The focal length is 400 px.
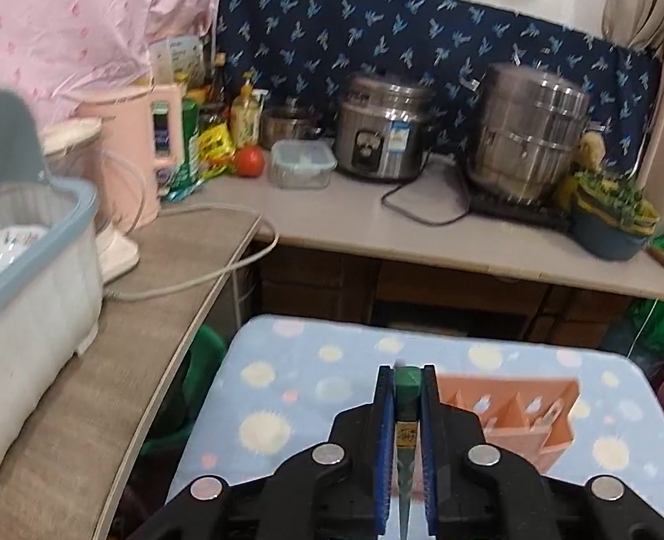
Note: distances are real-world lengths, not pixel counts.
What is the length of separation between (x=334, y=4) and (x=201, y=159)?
1.955ft

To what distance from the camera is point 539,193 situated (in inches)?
34.33

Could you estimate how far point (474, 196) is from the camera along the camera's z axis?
905 millimetres

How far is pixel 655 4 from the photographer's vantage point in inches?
28.89

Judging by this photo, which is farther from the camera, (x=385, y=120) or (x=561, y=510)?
(x=385, y=120)

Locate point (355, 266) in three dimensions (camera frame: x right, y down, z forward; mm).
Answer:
(54, -9, 922)

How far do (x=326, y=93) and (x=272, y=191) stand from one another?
472mm

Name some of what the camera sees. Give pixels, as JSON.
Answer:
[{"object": "slim green chopstick", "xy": [404, 475]}]

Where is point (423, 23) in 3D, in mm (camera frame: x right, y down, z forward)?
(236, -727, 987)

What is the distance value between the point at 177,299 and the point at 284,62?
0.922 m

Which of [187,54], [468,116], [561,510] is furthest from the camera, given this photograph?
[468,116]

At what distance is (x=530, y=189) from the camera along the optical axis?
33.97 inches

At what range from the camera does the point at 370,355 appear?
1.858 ft

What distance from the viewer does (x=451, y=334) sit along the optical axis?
128.2cm

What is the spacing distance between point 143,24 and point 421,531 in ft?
3.712

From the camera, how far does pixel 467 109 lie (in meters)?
1.131

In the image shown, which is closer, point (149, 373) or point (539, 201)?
point (149, 373)

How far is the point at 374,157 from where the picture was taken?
3.107ft
